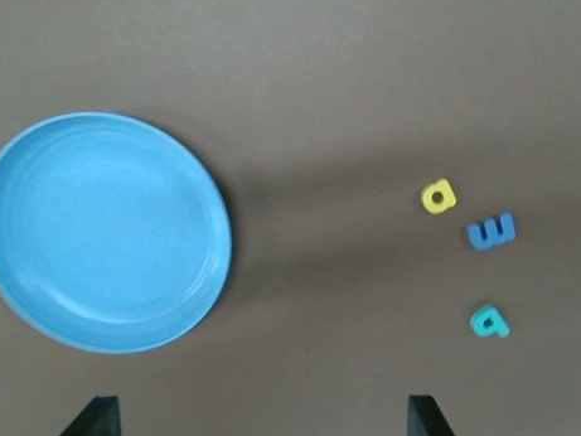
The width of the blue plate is 0.20 m.
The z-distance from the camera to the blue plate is 0.40 m.
